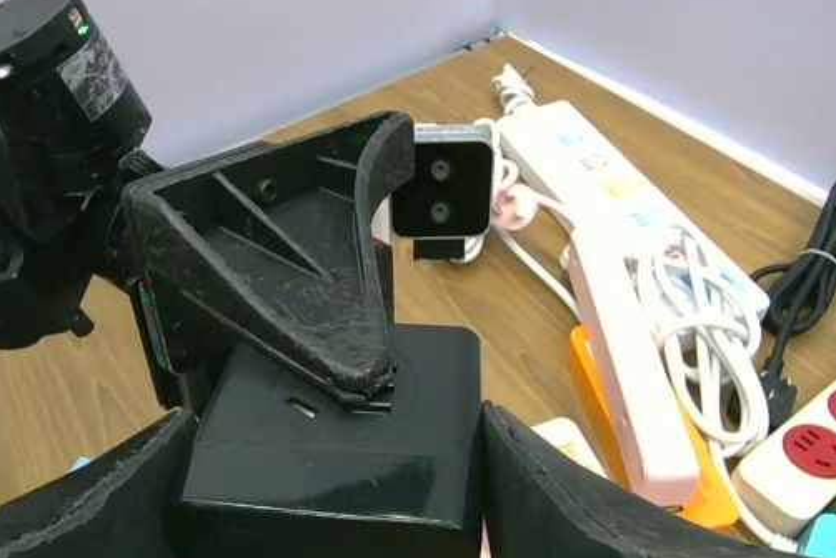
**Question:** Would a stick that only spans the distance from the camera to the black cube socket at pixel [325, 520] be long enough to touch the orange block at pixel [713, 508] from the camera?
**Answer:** No

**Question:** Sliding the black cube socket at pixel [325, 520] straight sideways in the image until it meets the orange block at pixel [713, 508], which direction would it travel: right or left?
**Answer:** Right

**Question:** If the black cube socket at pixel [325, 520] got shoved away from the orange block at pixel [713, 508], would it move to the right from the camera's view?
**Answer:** No

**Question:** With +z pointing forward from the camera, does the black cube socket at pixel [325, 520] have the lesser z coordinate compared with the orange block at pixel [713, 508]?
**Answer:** Yes

